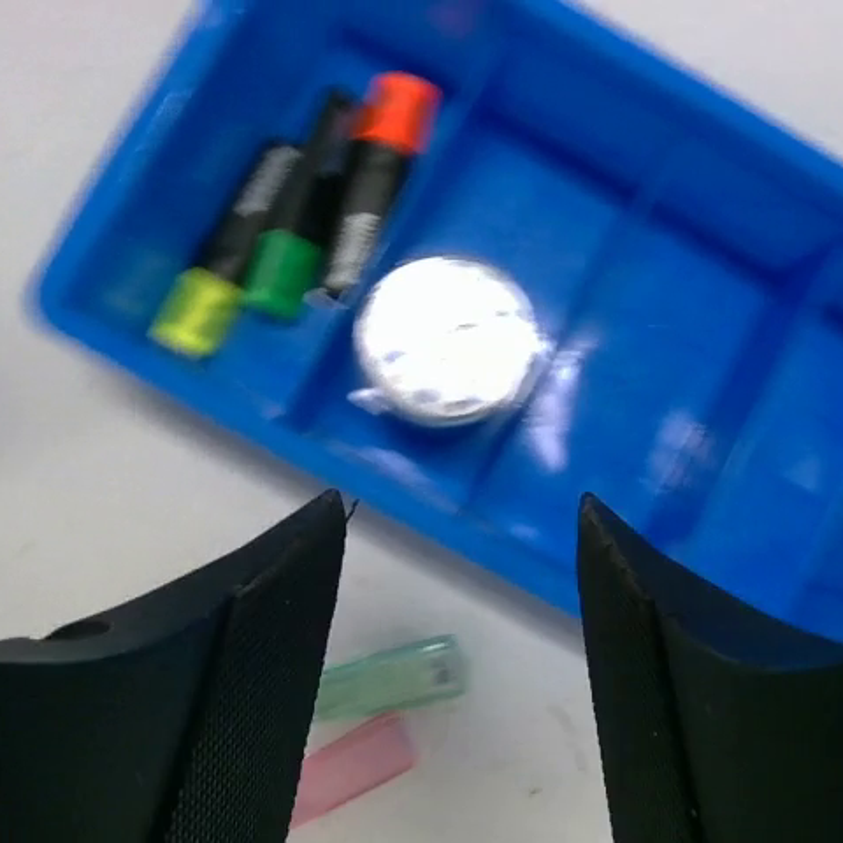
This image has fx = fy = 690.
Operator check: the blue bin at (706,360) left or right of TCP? From what I can see, right.
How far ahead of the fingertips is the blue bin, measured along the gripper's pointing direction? Around 155 mm forward.
